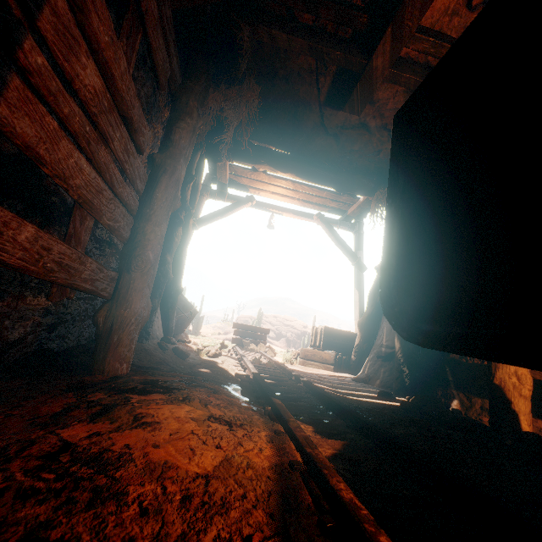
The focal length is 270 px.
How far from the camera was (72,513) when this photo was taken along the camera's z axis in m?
0.81

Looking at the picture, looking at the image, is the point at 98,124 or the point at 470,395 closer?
the point at 98,124

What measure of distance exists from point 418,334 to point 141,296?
2.40 meters

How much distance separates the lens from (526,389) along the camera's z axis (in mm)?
2852

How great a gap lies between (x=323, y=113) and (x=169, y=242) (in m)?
3.30

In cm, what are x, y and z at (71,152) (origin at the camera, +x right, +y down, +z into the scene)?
(-114, -68, 155)

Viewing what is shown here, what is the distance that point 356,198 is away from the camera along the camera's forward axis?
7207 millimetres

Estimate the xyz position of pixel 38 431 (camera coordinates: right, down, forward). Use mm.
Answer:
(-1093, 755, 1274)

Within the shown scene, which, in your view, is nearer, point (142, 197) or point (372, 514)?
point (372, 514)

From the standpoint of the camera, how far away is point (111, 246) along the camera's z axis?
3.50 m

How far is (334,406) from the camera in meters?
2.72

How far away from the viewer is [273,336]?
116ft

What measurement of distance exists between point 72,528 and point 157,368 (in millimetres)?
2816

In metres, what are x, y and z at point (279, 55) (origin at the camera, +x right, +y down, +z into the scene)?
(0.12, -2.94, 3.69)

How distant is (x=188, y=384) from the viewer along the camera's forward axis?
2357 millimetres

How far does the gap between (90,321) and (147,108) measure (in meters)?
2.67

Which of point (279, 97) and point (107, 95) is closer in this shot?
point (107, 95)

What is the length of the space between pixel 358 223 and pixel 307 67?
515 centimetres

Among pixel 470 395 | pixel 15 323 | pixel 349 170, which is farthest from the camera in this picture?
pixel 349 170

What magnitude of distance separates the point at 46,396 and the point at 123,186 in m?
1.62

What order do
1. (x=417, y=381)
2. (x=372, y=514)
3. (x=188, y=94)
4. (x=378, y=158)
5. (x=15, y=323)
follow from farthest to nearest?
(x=378, y=158) → (x=417, y=381) → (x=188, y=94) → (x=15, y=323) → (x=372, y=514)

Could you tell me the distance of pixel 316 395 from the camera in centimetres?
322

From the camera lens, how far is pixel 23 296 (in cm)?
232
